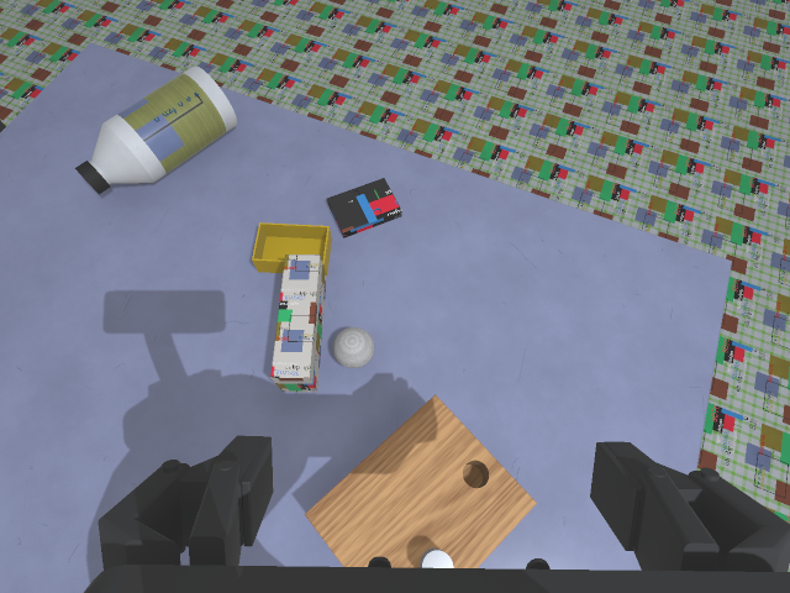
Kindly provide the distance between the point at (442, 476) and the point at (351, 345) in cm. Roughly 12.4 cm
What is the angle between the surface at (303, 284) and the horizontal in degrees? Roughly 0 deg
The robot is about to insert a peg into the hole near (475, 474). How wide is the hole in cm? Roughly 1.8 cm
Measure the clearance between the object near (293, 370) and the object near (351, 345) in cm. Roughly 1.3 cm
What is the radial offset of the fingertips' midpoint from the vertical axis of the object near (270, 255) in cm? Roughly 24.3 cm
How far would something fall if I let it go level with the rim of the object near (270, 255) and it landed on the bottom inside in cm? Roughly 2.2 cm
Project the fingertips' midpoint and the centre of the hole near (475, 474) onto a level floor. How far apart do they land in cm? Roughly 4.6 cm
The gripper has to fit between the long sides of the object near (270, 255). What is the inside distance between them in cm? Roughly 3.7 cm
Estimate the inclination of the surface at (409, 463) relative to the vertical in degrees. Roughly 90 deg
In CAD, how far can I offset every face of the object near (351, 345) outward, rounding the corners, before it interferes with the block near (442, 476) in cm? Roughly 6.2 cm
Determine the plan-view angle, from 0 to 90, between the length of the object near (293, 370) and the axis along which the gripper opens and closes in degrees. Roughly 90 deg
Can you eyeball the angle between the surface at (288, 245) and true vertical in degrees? Roughly 90 deg
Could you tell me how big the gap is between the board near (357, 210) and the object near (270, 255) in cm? Roughly 1.1 cm
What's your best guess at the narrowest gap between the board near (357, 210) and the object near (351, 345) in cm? Roughly 10.3 cm
